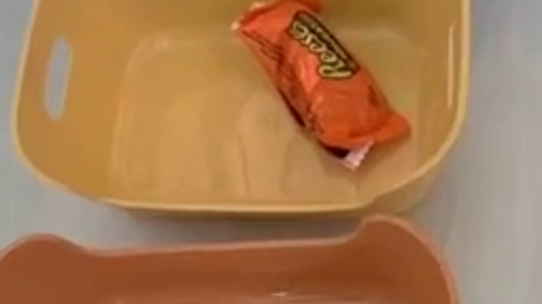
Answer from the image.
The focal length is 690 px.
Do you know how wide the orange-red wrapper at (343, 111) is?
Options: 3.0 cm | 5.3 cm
3.0 cm
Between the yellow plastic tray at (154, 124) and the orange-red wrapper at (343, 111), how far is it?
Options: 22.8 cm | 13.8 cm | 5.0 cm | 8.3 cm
8.3 cm
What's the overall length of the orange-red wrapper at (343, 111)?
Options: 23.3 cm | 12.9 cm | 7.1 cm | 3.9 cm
7.1 cm
